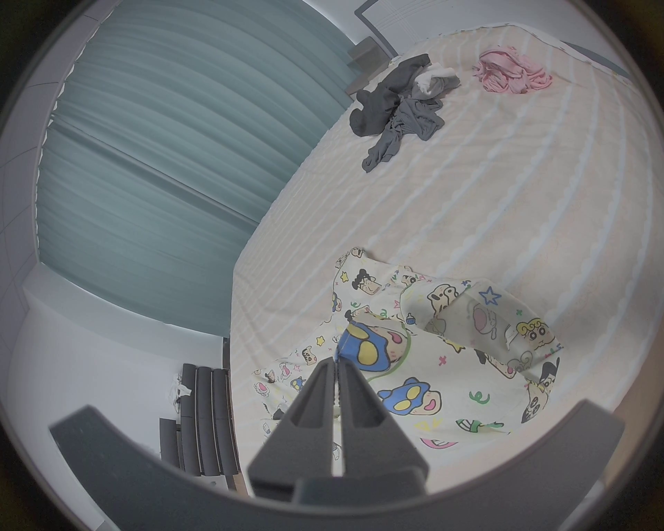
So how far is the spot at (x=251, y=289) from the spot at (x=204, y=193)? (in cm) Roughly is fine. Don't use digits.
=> ninety-three centimetres
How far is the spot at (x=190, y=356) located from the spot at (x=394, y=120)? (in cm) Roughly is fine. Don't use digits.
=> two hundred fifty-nine centimetres
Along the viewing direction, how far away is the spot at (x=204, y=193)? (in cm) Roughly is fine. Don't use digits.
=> one hundred thirteen centimetres
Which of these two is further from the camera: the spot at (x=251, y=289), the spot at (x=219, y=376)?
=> the spot at (x=219, y=376)
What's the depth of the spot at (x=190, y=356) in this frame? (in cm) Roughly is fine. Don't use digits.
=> one hundred fifty-seven centimetres
